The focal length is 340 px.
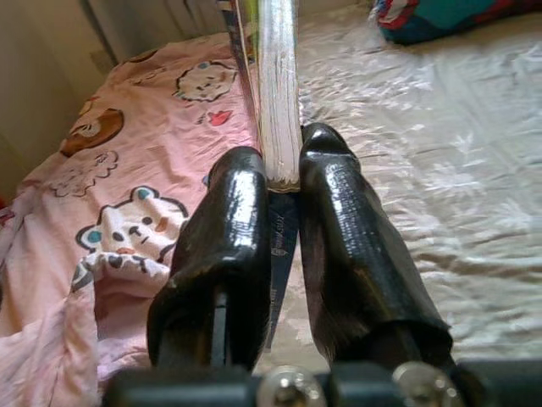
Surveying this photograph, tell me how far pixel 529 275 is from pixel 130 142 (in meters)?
0.785

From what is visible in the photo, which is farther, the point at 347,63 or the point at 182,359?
the point at 347,63

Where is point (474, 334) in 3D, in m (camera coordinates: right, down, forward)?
(0.235, 0.151, 0.382)

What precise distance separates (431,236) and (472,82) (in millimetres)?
443

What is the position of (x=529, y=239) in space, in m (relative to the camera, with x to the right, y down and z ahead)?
(0.352, 0.050, 0.450)

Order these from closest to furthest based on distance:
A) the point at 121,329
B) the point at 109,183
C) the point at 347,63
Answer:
the point at 121,329, the point at 109,183, the point at 347,63

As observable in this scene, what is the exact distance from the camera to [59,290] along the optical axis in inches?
19.77

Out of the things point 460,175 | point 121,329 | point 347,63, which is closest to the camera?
point 121,329

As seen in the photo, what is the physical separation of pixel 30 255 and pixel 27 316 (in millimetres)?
143

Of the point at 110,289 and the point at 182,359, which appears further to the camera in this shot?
the point at 110,289

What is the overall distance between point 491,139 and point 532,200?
0.499 feet

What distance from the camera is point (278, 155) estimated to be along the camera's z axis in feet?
0.265

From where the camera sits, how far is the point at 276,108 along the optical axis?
8.3 centimetres

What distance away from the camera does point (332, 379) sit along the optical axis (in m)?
0.054

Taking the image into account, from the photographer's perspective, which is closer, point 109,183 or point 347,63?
point 109,183

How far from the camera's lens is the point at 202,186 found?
63.2cm

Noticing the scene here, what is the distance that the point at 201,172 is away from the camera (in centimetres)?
66.3

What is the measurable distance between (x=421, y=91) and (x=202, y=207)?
0.798 m

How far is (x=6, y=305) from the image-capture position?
1.674ft

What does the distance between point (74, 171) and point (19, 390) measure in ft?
1.720

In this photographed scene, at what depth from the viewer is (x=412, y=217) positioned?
20.30 inches

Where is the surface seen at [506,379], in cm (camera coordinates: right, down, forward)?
(3.6, 2.7, 5.1)

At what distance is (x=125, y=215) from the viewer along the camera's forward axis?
0.614 metres
